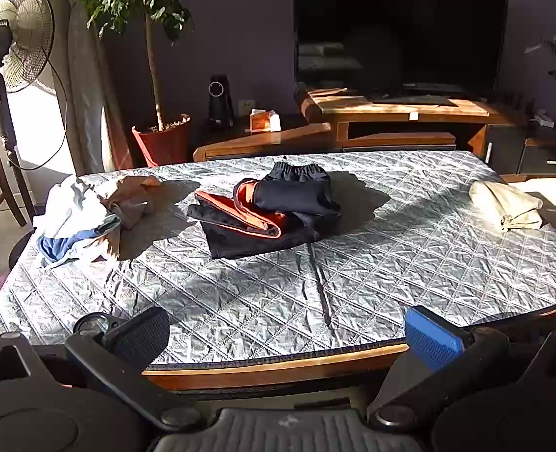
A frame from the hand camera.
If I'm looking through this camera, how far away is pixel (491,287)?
58.4 cm.

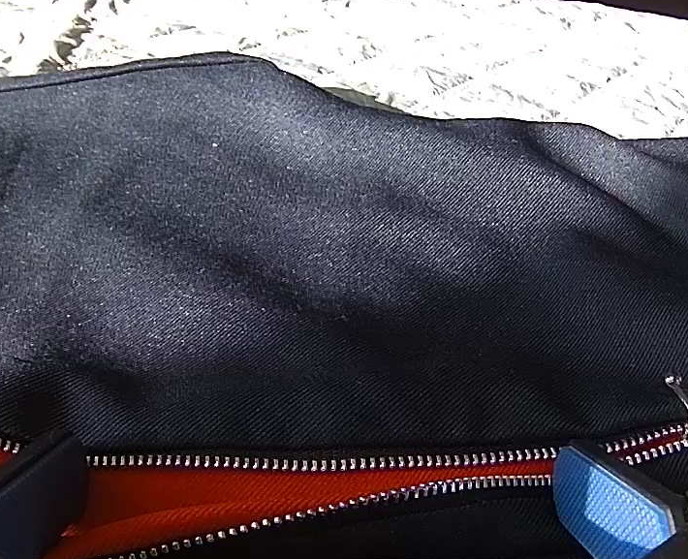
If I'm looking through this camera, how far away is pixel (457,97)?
33.9 cm.

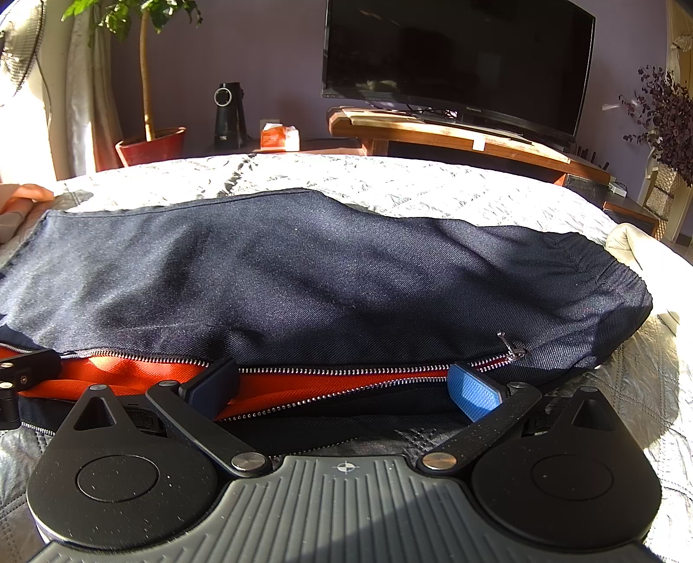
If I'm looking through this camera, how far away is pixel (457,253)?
22.8 cm.

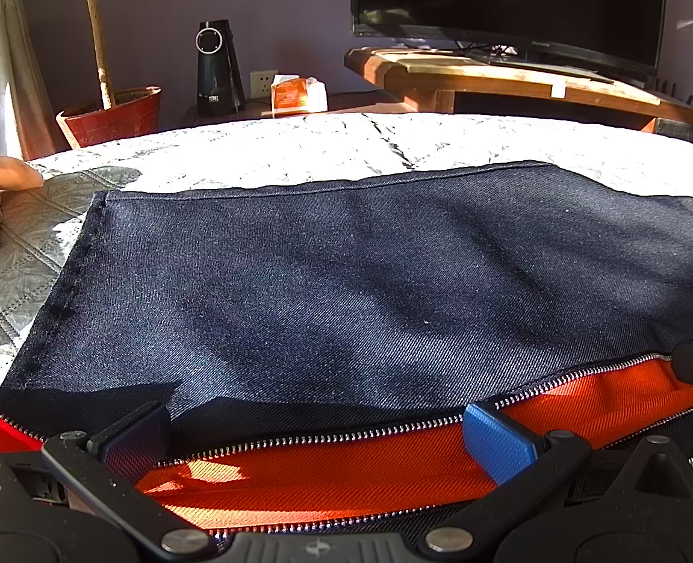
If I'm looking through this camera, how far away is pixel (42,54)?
93.6 cm.

